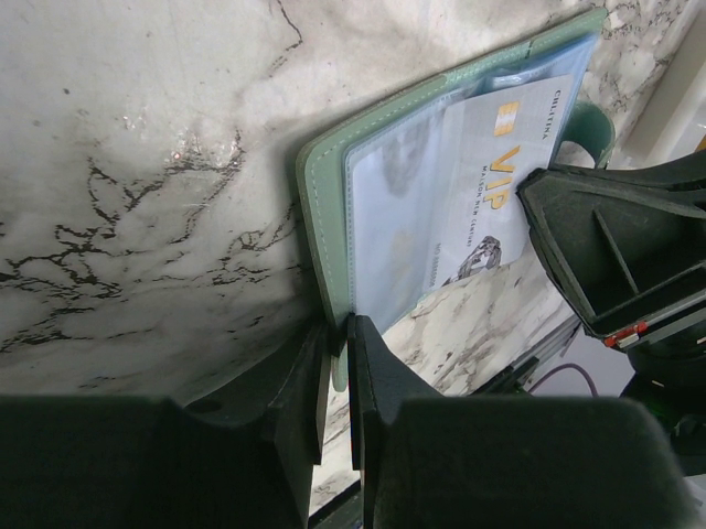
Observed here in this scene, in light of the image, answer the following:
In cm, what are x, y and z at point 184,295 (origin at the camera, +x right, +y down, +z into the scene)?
(-4.1, 0.6, 10.3)

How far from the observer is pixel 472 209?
0.167 m

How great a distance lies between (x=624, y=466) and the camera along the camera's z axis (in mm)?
31

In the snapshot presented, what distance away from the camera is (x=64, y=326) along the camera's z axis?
0.279ft

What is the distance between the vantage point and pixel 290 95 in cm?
9.4

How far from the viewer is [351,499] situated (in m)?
0.318

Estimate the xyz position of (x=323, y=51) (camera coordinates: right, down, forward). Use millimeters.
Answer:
(-7, -48, 94)

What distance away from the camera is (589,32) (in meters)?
0.172

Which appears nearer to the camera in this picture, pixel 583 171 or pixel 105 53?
pixel 105 53

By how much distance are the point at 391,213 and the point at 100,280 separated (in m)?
0.082

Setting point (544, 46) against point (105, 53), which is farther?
point (544, 46)

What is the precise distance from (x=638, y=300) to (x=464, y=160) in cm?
11.5

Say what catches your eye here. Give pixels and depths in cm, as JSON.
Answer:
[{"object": "half-hidden credit card", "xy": [493, 153], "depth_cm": 15.2}, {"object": "card holder", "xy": [381, 204], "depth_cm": 12.9}]

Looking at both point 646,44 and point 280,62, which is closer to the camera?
point 280,62

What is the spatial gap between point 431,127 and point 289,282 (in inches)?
2.46

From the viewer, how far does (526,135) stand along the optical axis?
153 mm

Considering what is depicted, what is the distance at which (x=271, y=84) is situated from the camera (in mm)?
90

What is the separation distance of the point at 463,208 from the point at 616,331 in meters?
0.099
